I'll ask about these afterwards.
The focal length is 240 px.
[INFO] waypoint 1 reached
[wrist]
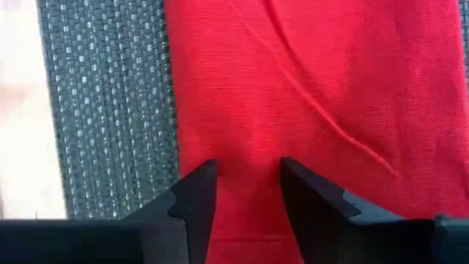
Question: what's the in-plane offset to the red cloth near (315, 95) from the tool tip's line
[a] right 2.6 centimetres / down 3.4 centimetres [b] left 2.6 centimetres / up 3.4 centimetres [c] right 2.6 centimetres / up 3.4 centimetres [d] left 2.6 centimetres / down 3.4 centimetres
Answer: [c]

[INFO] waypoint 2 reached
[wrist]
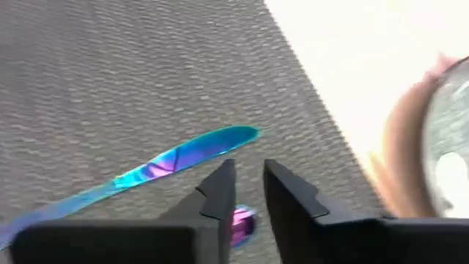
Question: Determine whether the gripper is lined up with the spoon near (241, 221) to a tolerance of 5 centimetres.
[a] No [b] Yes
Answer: [a]

